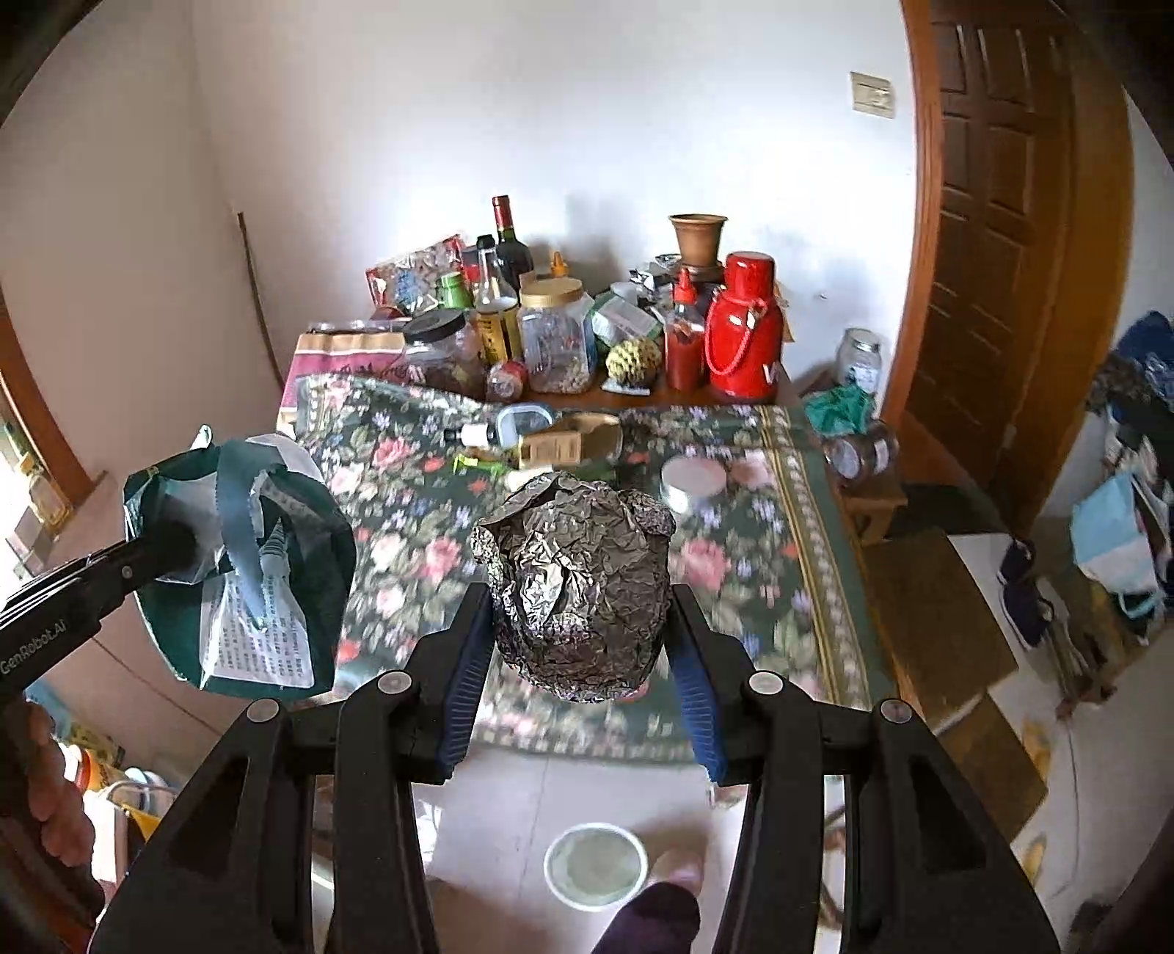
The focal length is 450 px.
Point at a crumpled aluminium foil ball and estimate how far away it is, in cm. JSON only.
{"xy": [577, 588], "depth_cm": 8.6}
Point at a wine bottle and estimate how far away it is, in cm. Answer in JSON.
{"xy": [511, 243], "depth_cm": 64.8}
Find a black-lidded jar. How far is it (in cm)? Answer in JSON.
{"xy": [441, 353], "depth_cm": 58.8}
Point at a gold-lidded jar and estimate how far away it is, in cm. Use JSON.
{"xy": [556, 338], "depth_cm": 61.2}
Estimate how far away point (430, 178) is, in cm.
72.1
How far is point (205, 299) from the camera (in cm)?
74.5
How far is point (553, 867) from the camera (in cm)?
61.5
